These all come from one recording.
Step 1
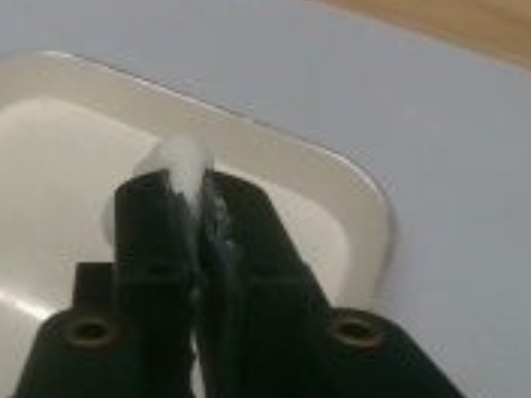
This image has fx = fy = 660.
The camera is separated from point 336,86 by 26.8 cm.
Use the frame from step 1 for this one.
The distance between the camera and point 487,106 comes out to 27.4 cm.
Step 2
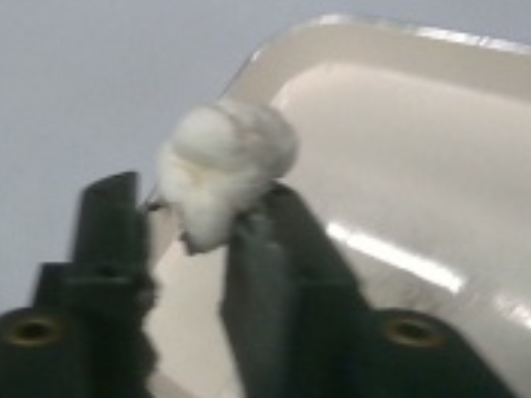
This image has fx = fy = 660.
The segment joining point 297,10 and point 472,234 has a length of 12.7 cm.
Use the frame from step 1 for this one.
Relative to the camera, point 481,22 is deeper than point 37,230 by 14.6 cm.
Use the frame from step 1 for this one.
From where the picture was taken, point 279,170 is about 22.4 cm away.
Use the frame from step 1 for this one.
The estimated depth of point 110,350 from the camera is 6.7 cm.
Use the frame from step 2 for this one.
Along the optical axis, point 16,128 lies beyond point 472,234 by 9.2 cm.
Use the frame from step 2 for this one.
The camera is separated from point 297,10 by 28.8 cm.
